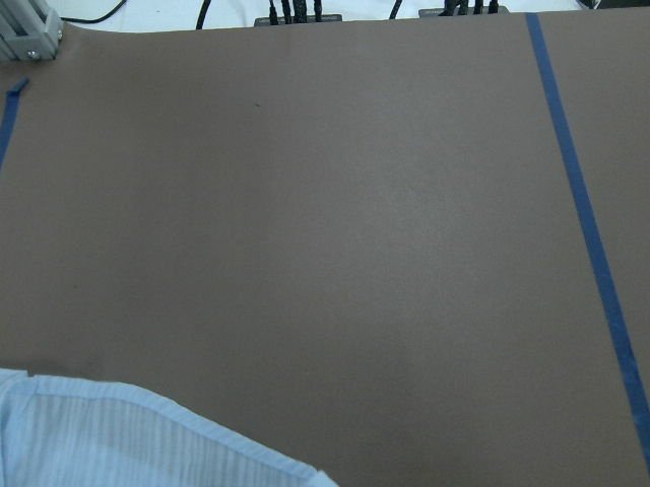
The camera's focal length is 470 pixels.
What margin of depth does pixel (34, 72) have over pixel (150, 405), in meters? -> 0.103
Is it pixel (289, 29) or pixel (472, 342) that's closer to the camera? -> pixel (472, 342)
the camera and pixel (459, 361) less than 0.4 m apart? Yes or no? -> yes
Estimate how far from the lens pixel (307, 426) is. In meters, please. -> 0.255
